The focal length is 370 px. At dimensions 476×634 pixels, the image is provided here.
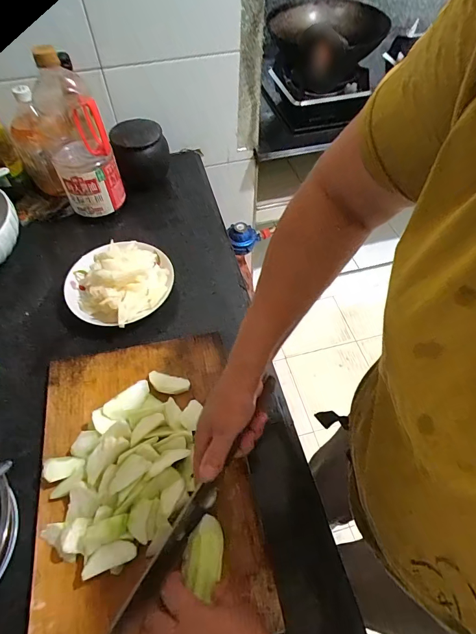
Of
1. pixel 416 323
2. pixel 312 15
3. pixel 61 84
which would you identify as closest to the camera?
pixel 416 323

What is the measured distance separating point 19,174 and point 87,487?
2.140 ft

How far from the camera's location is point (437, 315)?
0.206 metres

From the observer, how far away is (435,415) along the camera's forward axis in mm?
205

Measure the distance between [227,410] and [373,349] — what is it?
3.866 feet

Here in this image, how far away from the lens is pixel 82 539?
40.7 cm

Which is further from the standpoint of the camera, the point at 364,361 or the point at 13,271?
the point at 364,361

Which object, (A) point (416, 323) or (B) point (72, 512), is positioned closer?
(A) point (416, 323)

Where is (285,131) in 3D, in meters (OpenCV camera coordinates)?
(0.131, -0.510, 1.021)

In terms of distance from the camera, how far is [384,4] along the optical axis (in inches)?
45.04

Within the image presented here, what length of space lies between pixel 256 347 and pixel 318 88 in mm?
1107

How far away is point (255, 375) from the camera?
0.385 m

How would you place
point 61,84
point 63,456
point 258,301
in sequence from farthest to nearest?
1. point 61,84
2. point 63,456
3. point 258,301

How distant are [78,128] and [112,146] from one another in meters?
0.079

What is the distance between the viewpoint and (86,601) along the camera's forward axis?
0.401 m

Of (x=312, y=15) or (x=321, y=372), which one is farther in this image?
(x=321, y=372)

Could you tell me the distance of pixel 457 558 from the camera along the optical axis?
207 mm

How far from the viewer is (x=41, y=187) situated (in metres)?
0.800

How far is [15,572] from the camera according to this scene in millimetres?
443

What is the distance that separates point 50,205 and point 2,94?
0.660 feet

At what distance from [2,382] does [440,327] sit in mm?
601

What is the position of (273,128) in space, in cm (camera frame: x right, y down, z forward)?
(9.9, -51.9, 101.7)

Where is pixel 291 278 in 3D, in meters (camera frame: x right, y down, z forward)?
(0.055, -0.040, 0.381)
